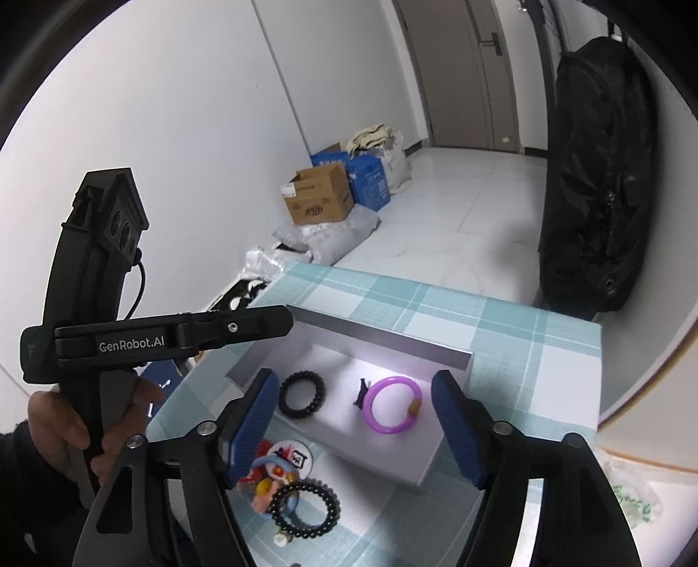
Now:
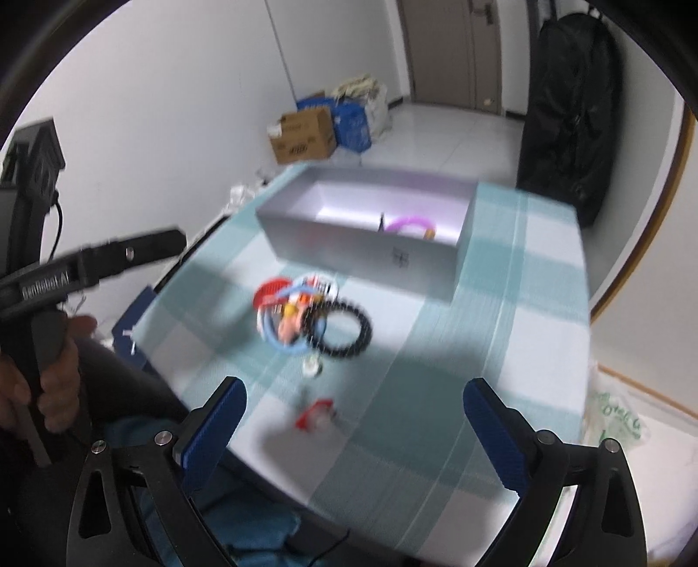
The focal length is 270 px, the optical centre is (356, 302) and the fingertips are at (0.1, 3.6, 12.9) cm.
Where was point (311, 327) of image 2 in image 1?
[280, 507]
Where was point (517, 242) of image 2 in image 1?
[526, 383]
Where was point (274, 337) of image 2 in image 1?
[251, 504]
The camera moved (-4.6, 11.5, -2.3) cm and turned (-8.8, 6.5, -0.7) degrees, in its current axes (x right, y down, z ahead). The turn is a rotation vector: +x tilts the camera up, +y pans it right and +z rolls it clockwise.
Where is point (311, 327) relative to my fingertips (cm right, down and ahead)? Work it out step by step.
Same point in image 1: (280, 507)
Lens distortion: too large to triangulate
Depth by eye ~ 19.2 cm
Right of the camera = (x - centre x) * depth / focal length = (311 - 356) * 19.2 / 270 = -3.2 cm
Down from the camera = (y - centre y) * depth / focal length = (327 - 302) * 19.2 / 270 = 1.8 cm
From the fingertips = (right, down, depth) - fingertips = (-3.2, 1.8, 19.2) - (0.1, 3.6, 12.9) = (-3.3, -1.8, 6.3) cm
Between the fingers? no
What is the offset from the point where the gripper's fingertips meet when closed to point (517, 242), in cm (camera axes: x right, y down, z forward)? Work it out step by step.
Same point in image 1: (526, 383)
Lens distortion: too large to triangulate
Depth by eye ~ 23.1 cm
Right of the camera ~ 16.1 cm
Down from the camera ~ -6.0 cm
From the fingertips = (right, down, depth) - fingertips = (16.1, -6.0, 23.1) - (0.1, 3.6, 12.9) = (16.0, -9.6, 10.2) cm
Between the fingers? no
